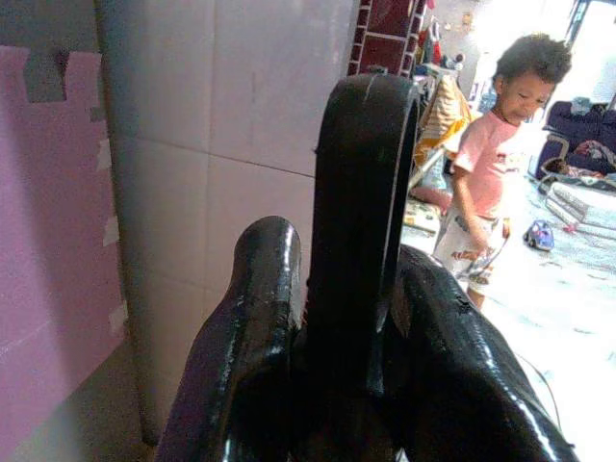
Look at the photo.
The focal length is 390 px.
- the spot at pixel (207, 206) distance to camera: 588 mm
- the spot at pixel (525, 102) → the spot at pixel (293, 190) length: 839 mm
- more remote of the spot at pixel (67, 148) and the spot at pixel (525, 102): the spot at pixel (525, 102)
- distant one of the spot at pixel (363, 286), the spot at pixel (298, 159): the spot at pixel (298, 159)
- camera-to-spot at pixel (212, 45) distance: 490 mm
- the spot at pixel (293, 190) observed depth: 537 mm
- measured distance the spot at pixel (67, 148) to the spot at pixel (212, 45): 212 mm
